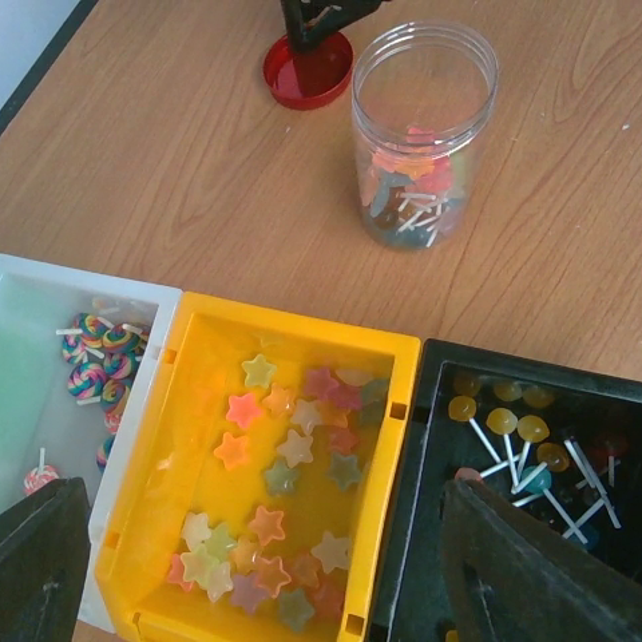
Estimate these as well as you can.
The camera depth at the yellow bin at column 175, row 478 is 28.2 cm.
Compared with the fingertips, the yellow bin sits off to the side by 4.8 cm left.
